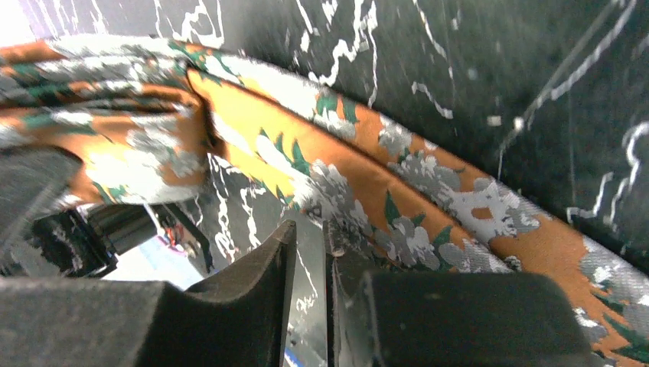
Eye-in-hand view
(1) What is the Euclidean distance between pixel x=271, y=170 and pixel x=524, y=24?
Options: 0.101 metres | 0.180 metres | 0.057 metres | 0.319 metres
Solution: 0.101 metres
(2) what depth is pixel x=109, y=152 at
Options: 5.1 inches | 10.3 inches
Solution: 5.1 inches
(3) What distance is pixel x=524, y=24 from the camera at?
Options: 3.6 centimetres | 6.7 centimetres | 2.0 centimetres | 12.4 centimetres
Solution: 6.7 centimetres
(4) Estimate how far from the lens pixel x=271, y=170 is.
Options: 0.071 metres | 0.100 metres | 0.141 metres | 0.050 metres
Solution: 0.141 metres
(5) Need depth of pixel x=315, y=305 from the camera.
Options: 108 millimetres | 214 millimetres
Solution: 214 millimetres
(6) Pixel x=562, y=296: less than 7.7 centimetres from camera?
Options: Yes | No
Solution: Yes
